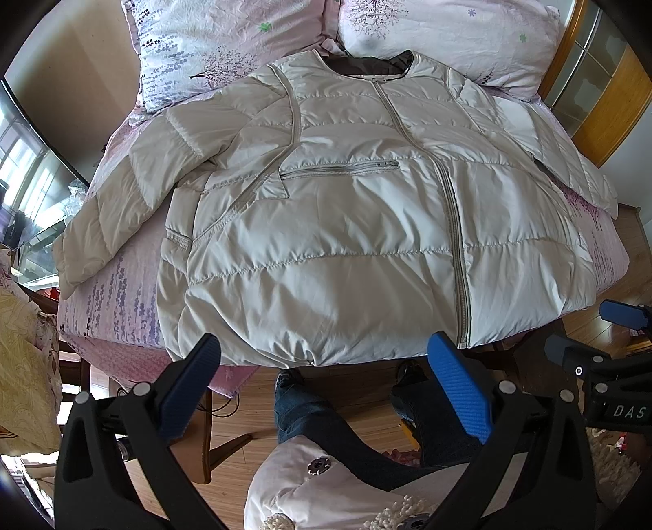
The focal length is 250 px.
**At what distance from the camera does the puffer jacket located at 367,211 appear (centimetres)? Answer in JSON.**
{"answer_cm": 22.3}

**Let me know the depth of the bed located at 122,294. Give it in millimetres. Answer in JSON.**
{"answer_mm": 260}

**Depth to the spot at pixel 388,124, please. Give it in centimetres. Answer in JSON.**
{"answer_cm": 30.6}

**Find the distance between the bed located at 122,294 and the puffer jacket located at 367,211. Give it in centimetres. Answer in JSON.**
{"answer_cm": 33.0}

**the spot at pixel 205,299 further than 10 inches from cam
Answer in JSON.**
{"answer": false}

